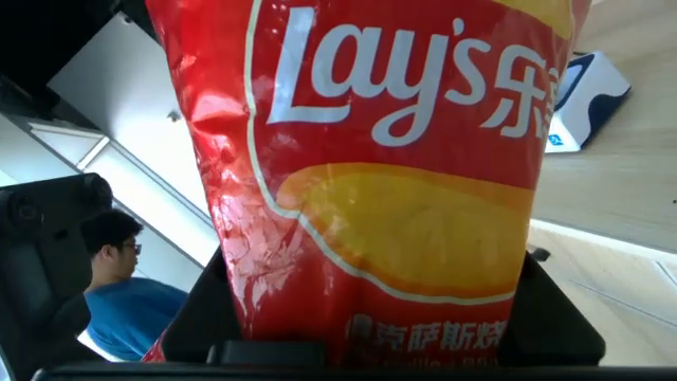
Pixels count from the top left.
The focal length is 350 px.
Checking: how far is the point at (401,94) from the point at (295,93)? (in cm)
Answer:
1.9 cm
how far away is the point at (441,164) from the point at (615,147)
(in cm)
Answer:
43.4 cm
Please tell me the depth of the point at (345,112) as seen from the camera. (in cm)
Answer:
6.1 cm
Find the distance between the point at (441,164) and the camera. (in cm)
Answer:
6.4 cm
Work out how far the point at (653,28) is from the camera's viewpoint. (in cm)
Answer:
46.2 cm
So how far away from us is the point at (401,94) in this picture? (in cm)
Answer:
6.1 cm
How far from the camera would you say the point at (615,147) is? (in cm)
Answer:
38.5 cm
